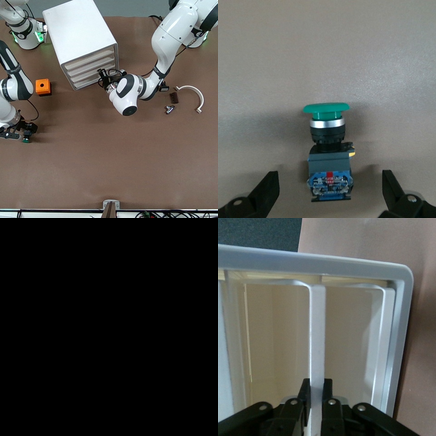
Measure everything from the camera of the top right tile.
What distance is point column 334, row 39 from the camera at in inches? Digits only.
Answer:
6.3
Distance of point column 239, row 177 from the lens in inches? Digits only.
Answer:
6.9
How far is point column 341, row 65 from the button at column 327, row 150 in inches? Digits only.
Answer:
3.0
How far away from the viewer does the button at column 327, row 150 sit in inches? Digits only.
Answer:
5.6
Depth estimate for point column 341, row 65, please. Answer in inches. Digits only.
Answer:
6.3
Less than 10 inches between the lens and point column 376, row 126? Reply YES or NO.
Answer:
YES.
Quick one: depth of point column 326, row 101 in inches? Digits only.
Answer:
6.4
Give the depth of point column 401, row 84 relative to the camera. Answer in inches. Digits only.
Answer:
6.1
